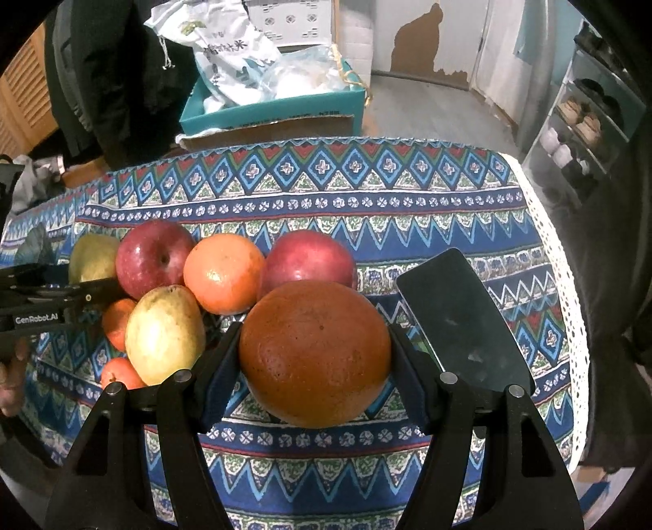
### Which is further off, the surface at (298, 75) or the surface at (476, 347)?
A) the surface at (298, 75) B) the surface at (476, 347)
A)

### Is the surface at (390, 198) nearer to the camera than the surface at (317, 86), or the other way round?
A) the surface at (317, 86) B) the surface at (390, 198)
B)

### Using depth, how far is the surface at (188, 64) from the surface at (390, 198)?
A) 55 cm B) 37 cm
A)

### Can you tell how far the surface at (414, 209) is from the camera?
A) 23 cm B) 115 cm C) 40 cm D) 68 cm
A)

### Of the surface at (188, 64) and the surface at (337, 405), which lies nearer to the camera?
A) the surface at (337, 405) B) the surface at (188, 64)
A)

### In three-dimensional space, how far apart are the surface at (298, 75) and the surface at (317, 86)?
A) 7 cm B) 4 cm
B)

